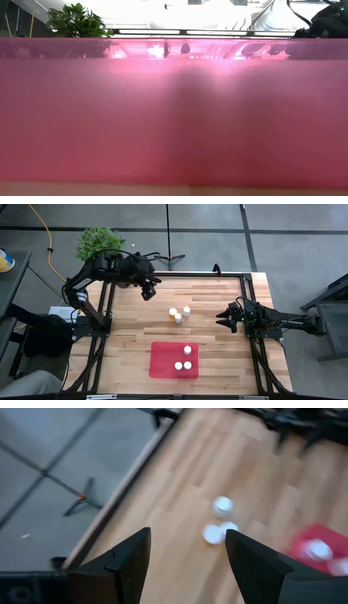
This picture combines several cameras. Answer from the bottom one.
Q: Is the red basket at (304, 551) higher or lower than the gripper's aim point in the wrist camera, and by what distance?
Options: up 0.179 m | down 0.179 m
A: down 0.179 m
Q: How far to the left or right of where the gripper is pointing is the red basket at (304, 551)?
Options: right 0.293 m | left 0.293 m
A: right 0.293 m
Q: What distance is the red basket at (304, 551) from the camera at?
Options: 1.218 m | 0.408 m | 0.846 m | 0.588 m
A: 0.408 m
